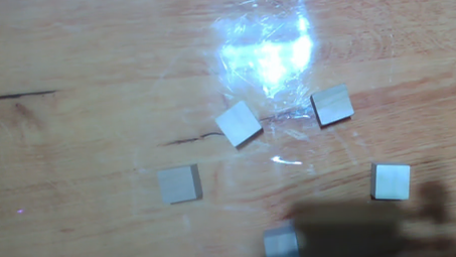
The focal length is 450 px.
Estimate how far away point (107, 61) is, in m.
0.411
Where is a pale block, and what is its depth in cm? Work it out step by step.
Pixel: (330, 100)
Edges: (315, 111), (349, 99)
Size in the image = sqrt((349 - 315)^2 + (111 - 99)^2) = 36 px
Physical size: about 3.1 cm
Depth = focal length * physical size / size in the image = 450 * 3.1 / 36 = 38.8 cm
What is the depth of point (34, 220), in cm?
42.5
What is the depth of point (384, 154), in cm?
42.6
